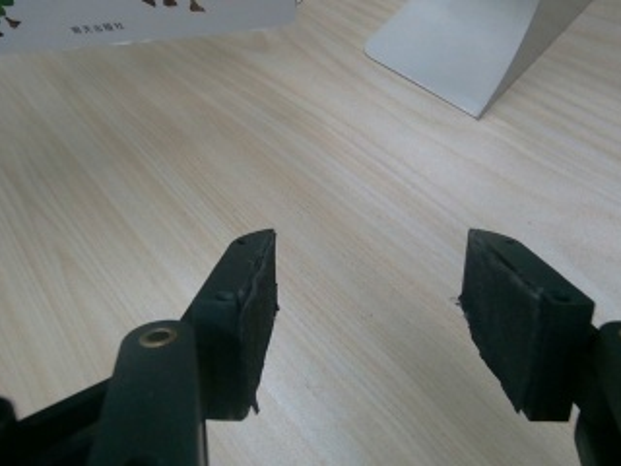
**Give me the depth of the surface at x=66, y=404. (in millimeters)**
That's 66 millimeters.

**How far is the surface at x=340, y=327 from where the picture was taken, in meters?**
0.189 meters, roughly.

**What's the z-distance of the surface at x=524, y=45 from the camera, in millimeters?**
190 millimeters, roughly.

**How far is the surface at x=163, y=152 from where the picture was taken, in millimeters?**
Maybe 254 millimeters.

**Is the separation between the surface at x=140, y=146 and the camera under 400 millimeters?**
yes

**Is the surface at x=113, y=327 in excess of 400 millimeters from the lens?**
no

